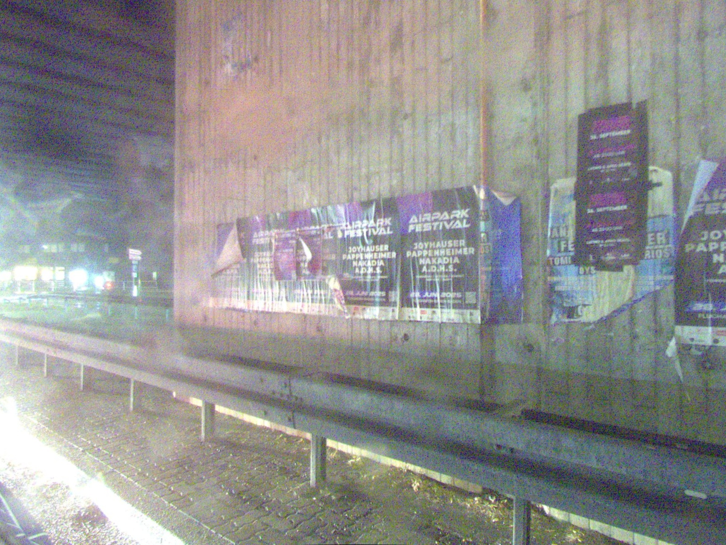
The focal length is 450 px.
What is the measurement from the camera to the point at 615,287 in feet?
7.60

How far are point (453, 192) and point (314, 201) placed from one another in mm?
1301

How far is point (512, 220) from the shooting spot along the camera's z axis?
107 inches

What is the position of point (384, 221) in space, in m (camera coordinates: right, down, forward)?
(0.15, -0.35, 3.21)

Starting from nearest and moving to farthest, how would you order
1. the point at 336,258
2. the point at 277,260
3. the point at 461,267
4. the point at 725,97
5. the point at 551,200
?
the point at 725,97
the point at 551,200
the point at 461,267
the point at 336,258
the point at 277,260

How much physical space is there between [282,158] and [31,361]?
20.5 ft

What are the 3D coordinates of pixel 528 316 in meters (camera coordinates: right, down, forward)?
(0.96, 0.25, 2.62)

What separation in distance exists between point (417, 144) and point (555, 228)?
42.7 inches

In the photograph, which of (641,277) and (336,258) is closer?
(641,277)

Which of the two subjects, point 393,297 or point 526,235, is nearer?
point 526,235

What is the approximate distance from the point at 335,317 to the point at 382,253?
0.63m

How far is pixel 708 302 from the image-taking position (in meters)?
2.07

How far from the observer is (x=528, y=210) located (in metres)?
2.65

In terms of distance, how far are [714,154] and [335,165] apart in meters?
2.34

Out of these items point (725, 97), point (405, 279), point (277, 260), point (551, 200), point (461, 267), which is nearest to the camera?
point (725, 97)

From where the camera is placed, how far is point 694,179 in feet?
6.91

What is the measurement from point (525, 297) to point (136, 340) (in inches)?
378

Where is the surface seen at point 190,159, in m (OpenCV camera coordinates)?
(-1.83, -1.17, 4.81)

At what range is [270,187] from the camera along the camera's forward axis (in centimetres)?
402

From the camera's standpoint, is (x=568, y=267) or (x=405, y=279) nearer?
(x=568, y=267)

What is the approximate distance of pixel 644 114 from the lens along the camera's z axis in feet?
7.29

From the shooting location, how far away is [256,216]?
163 inches

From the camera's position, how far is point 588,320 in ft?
7.80
